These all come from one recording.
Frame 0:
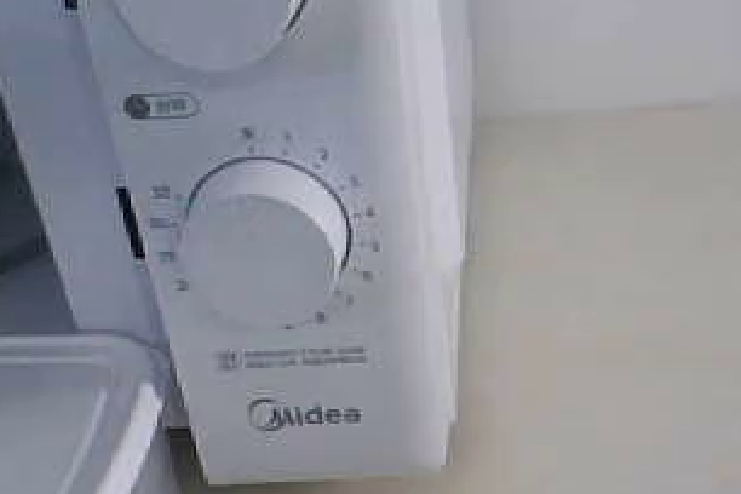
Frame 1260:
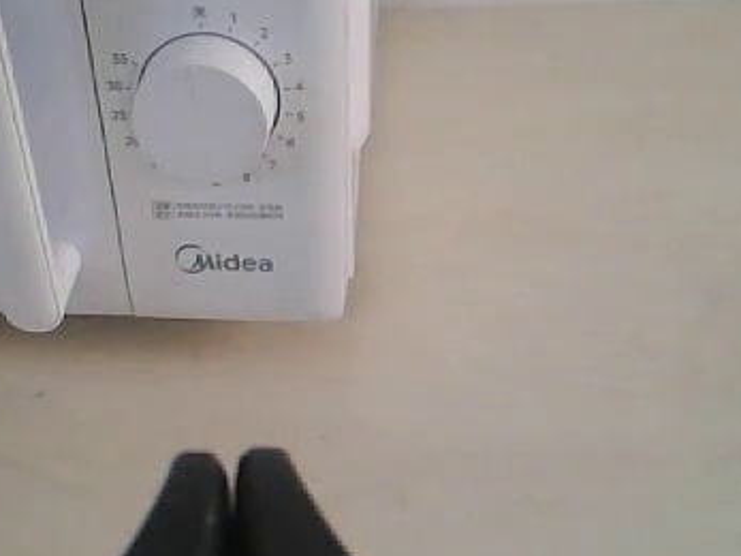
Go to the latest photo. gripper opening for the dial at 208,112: 44 millimetres
